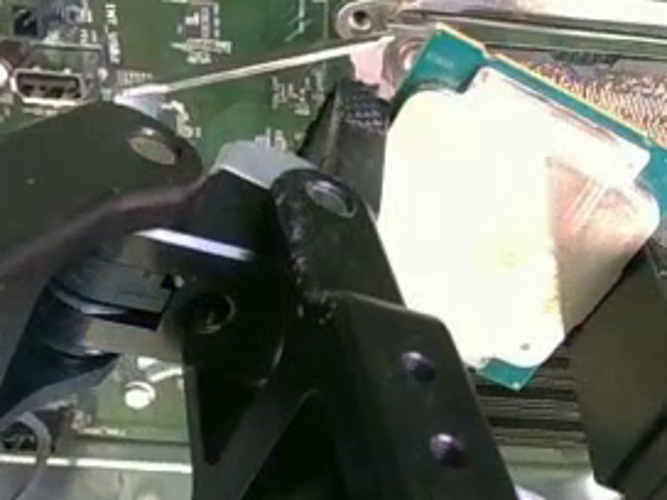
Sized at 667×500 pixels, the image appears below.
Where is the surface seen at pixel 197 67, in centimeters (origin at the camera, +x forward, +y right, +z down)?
(21.1, -2.8, -3.9)

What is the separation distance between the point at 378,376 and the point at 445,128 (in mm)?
60

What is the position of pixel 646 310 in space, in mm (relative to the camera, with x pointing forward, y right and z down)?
(135, 45, 9)

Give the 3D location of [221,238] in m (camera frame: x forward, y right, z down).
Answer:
(0.107, -0.012, -0.001)

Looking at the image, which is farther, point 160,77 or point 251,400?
point 160,77

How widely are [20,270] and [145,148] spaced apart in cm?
2.5

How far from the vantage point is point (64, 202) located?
92mm

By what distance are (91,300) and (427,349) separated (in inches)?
1.44

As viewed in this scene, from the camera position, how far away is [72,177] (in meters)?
0.095

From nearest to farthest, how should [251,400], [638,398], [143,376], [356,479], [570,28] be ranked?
[356,479] < [251,400] < [638,398] < [570,28] < [143,376]

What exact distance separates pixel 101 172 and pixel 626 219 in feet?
0.253

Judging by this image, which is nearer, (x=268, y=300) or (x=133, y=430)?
(x=268, y=300)

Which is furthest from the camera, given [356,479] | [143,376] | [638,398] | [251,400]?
[143,376]

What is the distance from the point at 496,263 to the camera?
0.145 metres

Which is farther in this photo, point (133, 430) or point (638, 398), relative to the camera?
point (133, 430)

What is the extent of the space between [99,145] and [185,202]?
0.010 metres

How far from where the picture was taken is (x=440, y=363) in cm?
8.7

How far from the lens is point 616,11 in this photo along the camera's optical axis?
0.195 metres

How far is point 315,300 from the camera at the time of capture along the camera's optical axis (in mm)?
93

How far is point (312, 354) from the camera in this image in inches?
3.56

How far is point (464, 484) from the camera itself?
7.4 centimetres

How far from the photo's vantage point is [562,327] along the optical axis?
0.153 meters

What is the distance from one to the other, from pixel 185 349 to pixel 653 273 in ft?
0.228
